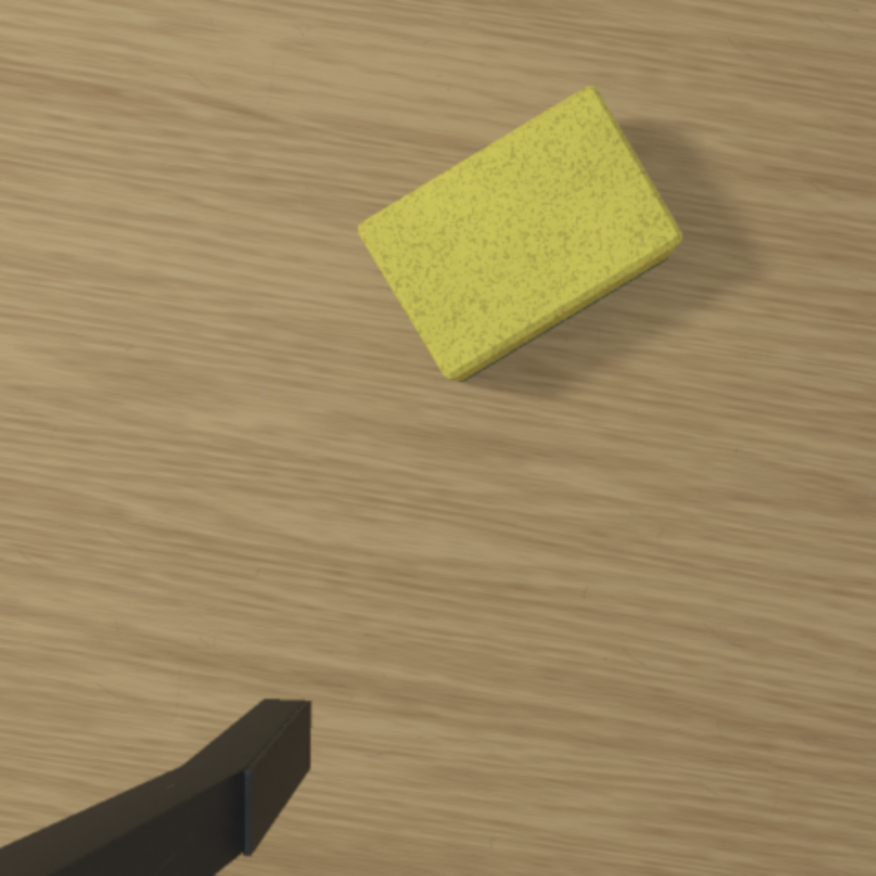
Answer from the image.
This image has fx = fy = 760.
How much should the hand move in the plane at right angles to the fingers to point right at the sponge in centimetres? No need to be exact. Go 2 centimetres to the left and 11 centimetres up.
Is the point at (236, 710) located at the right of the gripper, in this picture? no
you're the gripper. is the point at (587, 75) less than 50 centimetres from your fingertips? yes
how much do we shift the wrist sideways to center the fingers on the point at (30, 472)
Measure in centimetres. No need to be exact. 19 centimetres to the left to line up with the point at (30, 472).
